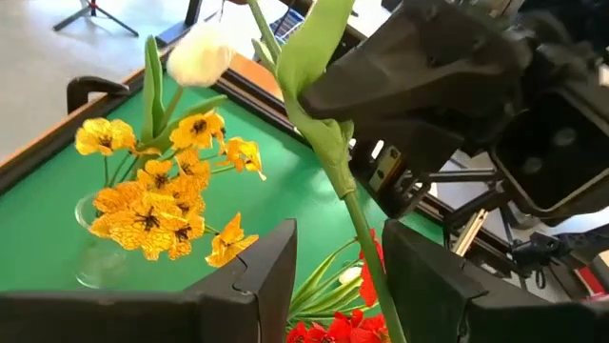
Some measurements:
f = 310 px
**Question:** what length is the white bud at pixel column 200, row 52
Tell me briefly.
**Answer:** Approximately 44 mm.

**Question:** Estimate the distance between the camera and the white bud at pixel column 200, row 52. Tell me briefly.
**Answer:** I'd estimate 186 mm.

